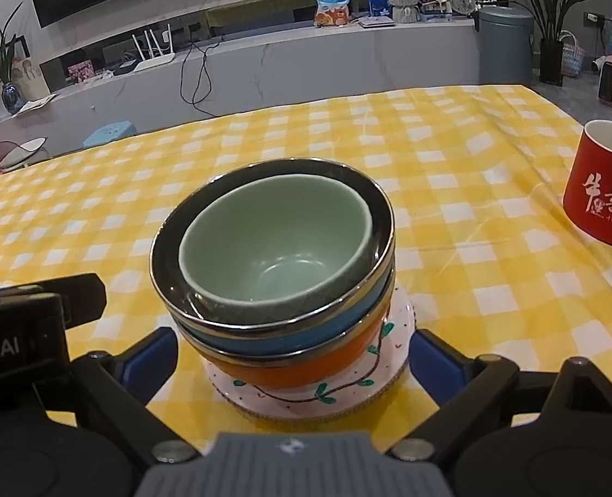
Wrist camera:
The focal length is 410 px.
pixel (40, 206) distance to camera (centimeters):
52.2
the red mug depth from viewpoint (centimeters):
26.2
camera-to-pixel (92, 79) distance (centimeters):
173.3
Euclidean distance pixel (273, 191) to the orange bowl at (301, 368) (centimeters):
10.2
the pale green bowl camera depth (centimeters):
23.3
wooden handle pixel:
Wooden handle not visible.
